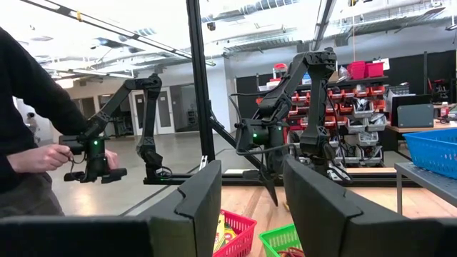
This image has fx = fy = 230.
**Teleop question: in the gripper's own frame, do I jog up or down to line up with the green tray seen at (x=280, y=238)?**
down

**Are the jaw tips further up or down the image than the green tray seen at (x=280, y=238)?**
up

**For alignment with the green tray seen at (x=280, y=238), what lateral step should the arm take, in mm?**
right: 75

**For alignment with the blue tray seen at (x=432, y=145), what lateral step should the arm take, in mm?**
right: 311

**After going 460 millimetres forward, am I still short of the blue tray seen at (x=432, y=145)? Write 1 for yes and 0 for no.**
0

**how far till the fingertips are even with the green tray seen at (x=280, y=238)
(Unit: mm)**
206

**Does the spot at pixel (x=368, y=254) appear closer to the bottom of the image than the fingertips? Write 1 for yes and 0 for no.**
1

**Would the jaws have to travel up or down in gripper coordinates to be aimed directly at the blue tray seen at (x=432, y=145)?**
down

